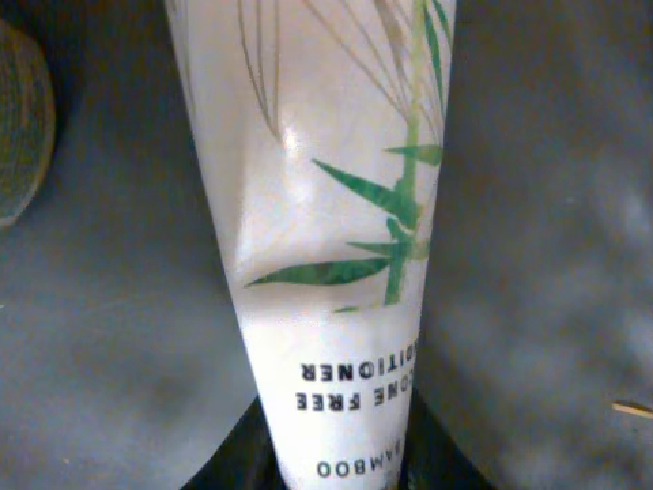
Prompt: More than 0.077 metres between the camera and the surface at [504, 376]? Reply YES or NO.
Response: YES.

Prompt: More than 0.03 metres between the camera and the surface at [328, 434]? Reply YES or NO.
Response: YES.

Prompt: More than 0.2 metres between the camera and the surface at [82, 391]? Reply YES or NO.
Response: NO.

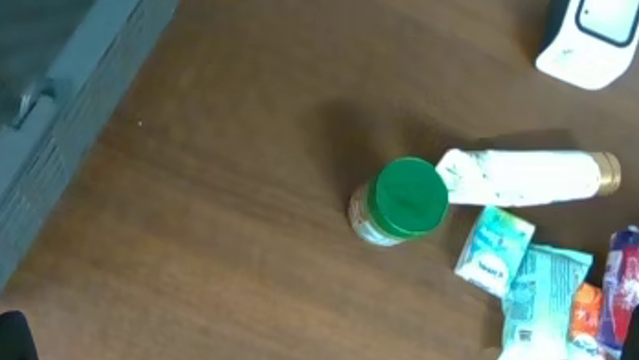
Prompt: More than 0.99 metres between the camera and the surface at [44, 335]? Reply YES or NO.
Response: NO.

Prompt: More than 0.8 metres between the camera and the surface at [257, 160]? Reply YES or NO.
Response: NO.

Prompt: More than 0.44 metres between the camera and the surface at [320, 21]? Reply YES or NO.
Response: YES.

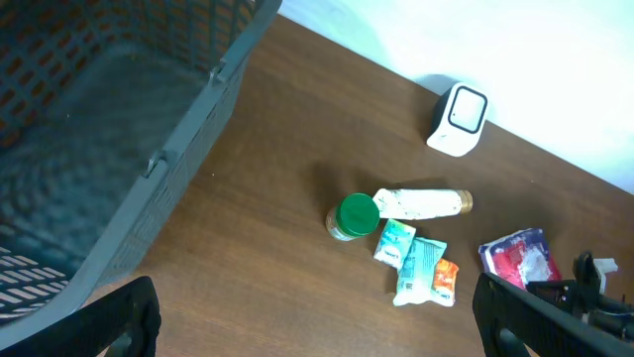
Prompt: More than 0.85 metres between the camera and the surface at [181, 113]? Reply YES or NO.
Response: NO.

Prompt: More than 0.8 metres between the camera and the surface at [251, 143]? Reply YES or NO.
Response: NO.

Prompt: More than 0.4 metres between the camera and the surface at [431, 300]? Reply YES or NO.
Response: YES.

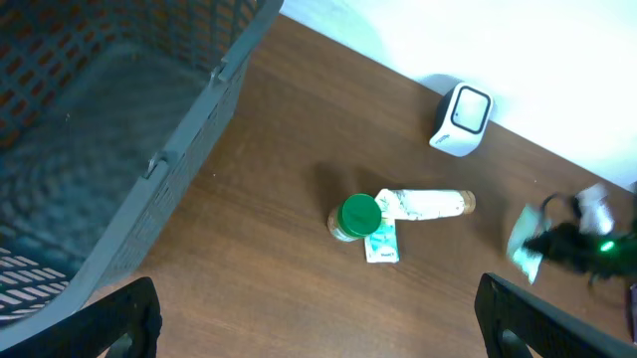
Prompt: More than 1 metre between the camera and the surface at [620, 287]? Reply YES or NO.
Response: NO.

Prompt: More than 1 metre between the camera and the surface at [310, 44]? Reply YES or NO.
Response: NO.

Prompt: More than 0.27 metres between the camera and the surface at [207, 280]? Reply YES or NO.
Response: YES.

